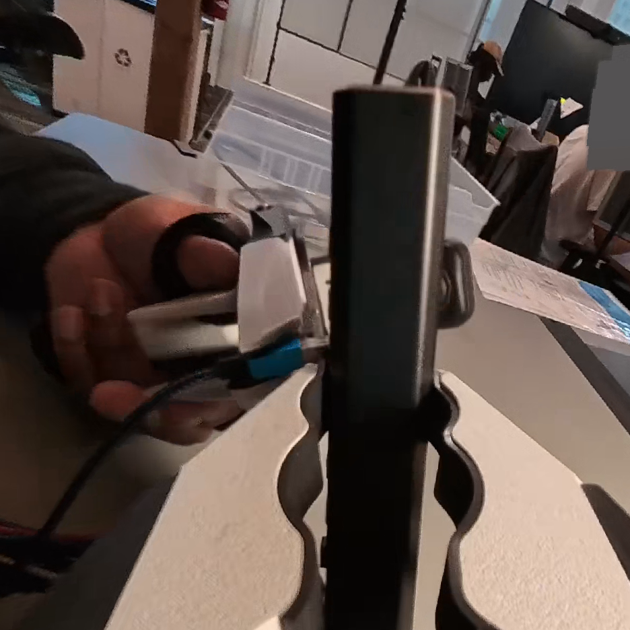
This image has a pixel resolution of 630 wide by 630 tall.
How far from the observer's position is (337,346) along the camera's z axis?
0.124m

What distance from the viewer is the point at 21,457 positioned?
245mm

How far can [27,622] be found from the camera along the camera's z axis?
0.226ft

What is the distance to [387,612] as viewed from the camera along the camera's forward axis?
12.3cm

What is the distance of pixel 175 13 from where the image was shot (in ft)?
9.176

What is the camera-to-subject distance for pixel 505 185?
2343 mm

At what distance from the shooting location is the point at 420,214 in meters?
0.119

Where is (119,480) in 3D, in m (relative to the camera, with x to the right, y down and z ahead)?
(-0.086, 0.078, 0.248)

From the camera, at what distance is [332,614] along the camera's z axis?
12.5cm

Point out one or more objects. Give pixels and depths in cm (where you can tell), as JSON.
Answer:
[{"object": "long black USB hub", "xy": [381, 264], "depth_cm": 12.0}, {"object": "blue plug", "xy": [276, 366]}]
